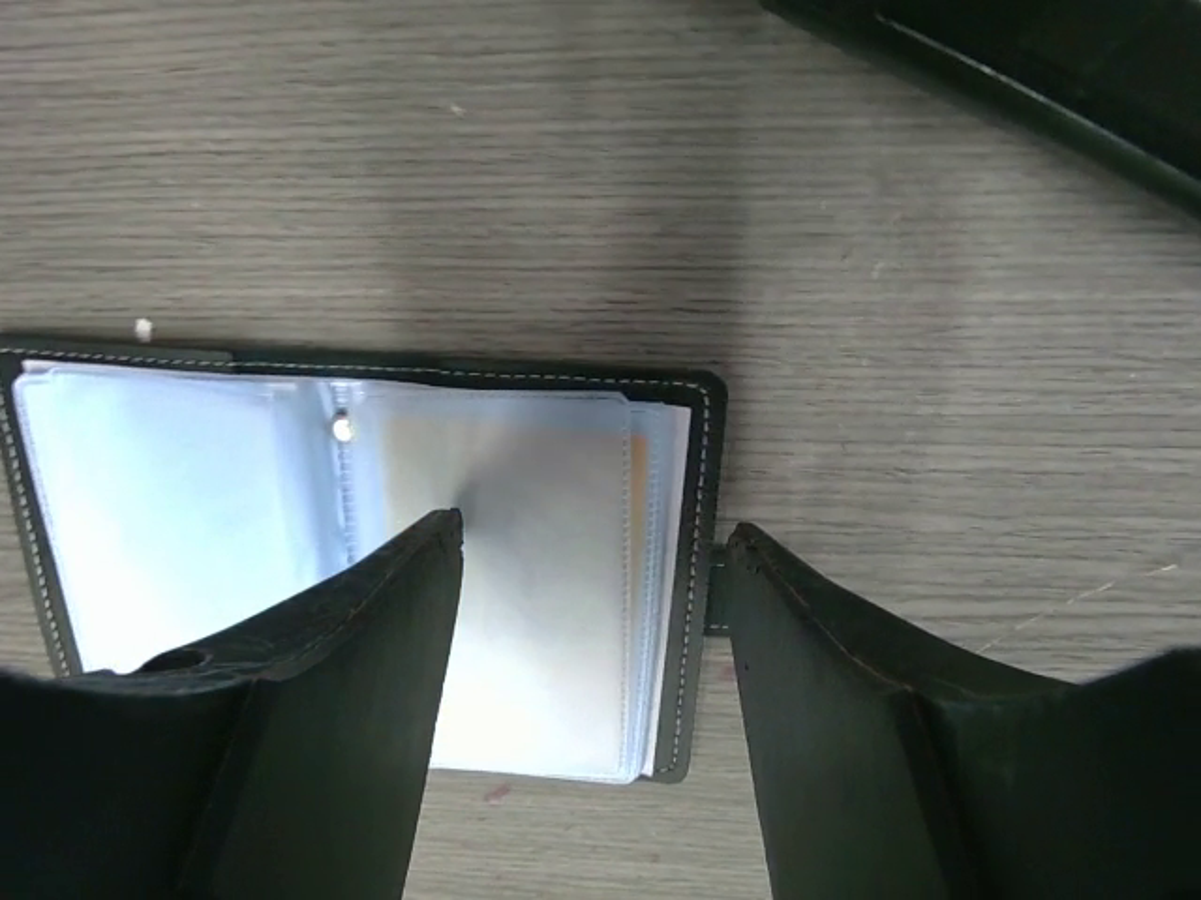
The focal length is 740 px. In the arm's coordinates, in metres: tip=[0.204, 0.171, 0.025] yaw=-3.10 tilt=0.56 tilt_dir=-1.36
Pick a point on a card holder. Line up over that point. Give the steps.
Card holder: pixel (672, 407)
Where the gripper would land: (596, 514)
Gap right in the picture ≈ 0.016 m
Gap up in the picture ≈ 0.024 m
Picture right, in the arm's axes = (cos(yaw), sin(yaw)) = (cos(-3.10), sin(-3.10)) = (-0.999, -0.042)
Picture up, in the arm's axes = (-sin(yaw), cos(yaw)) = (0.042, -0.999)
Move = gap right × picture right + gap up × picture up = 0.016 × (-0.999, -0.042) + 0.024 × (0.042, -0.999) = (-0.015, -0.025) m
New position = tip + move = (0.204, 0.171) + (-0.015, -0.025) = (0.189, 0.146) m
Distance to move = √((-0.015)² + (-0.025)²) = 0.029 m
Lined up already (within 0.02 m)? 0.029 ≥ 0.02, so no
